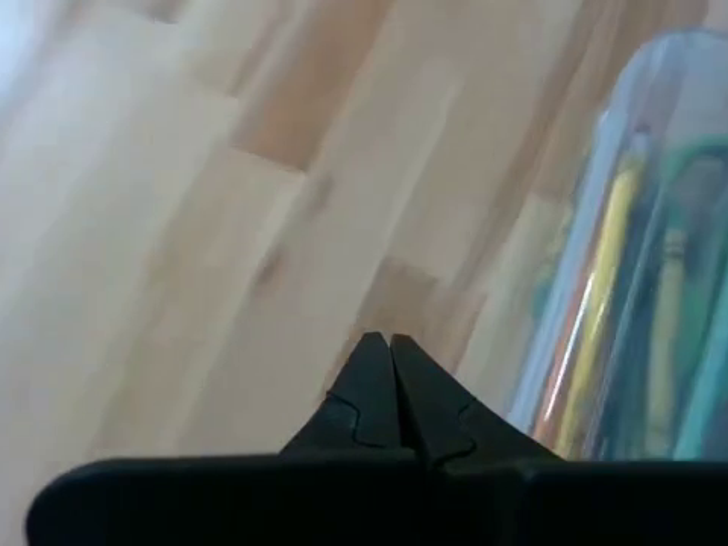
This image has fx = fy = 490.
Q: How far away does the box at 684,241 sit from the point where this was shot? Tell me briefly.
A: Maybe 7.7 inches.
Q: Is it the case that point 266,137 is closer to the camera than point 561,389?
A: no
Q: What depth does the camera see point 725,67 at? Tell me briefly.
A: 8.7 inches.
Q: What's the distance to point 399,263 from the camera position? Answer in a sentence.
A: The camera is 7.8 inches from point 399,263.
Q: Work out how far point 416,81 is from the camera's viewpoint. Tell me briefly.
A: Depth: 8.6 inches.
Q: depth from camera for point 513,187
Tell me briefly.
A: Approximately 8.1 inches.
Q: distance point 561,389 and the box at 684,241
Tell me briefly.
A: About 3.1 inches, straight-line.
Q: Need depth of point 530,308 from the camera. Answer in a sentence.
A: Its depth is about 7.6 inches.
